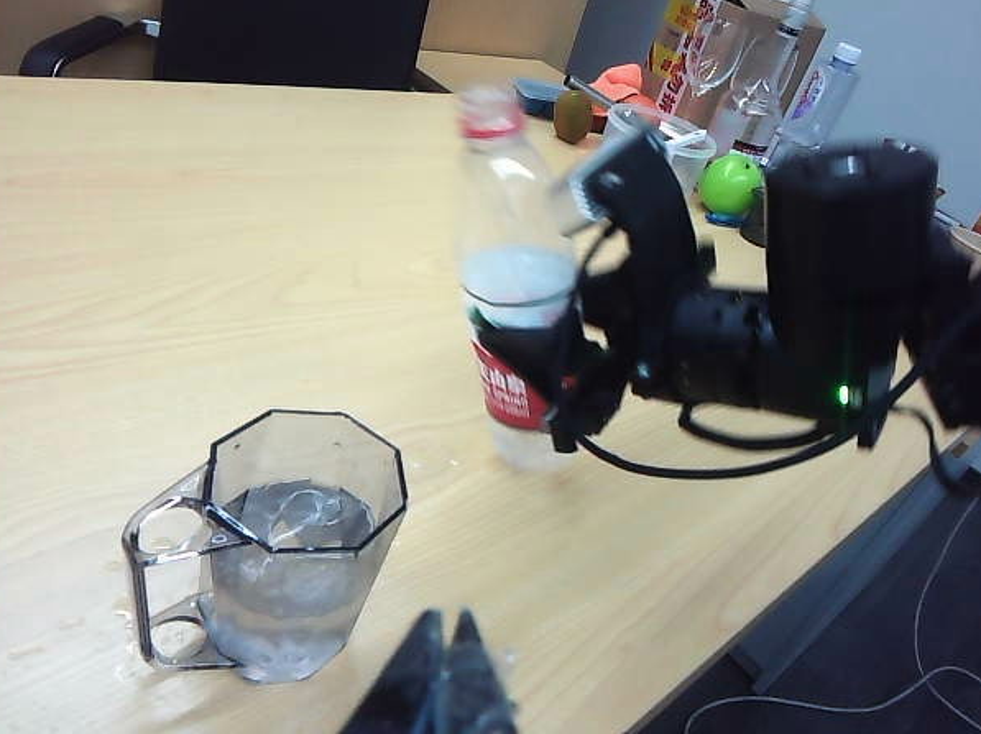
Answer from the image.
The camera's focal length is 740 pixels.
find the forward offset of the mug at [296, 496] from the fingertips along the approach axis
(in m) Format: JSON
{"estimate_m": 0.198}
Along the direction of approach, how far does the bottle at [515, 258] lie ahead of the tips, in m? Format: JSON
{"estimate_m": 0.283}
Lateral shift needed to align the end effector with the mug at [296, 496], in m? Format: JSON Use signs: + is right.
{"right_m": -0.094}
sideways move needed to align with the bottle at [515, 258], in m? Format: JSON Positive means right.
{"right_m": 0.004}
